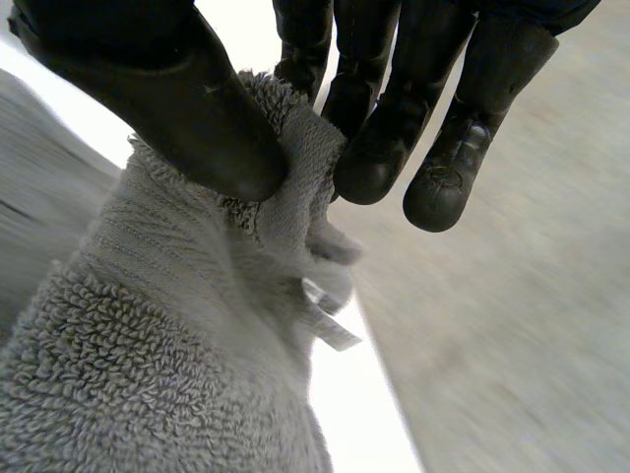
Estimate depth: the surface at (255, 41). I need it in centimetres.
Maybe 73.9 centimetres.

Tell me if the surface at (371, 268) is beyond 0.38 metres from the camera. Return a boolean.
True

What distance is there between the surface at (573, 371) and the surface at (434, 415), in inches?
Just about 7.5 inches.

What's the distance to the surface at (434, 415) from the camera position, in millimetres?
That's 551 millimetres.

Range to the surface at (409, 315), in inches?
About 23.9 inches.

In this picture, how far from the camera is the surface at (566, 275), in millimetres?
I'd estimate 521 millimetres.

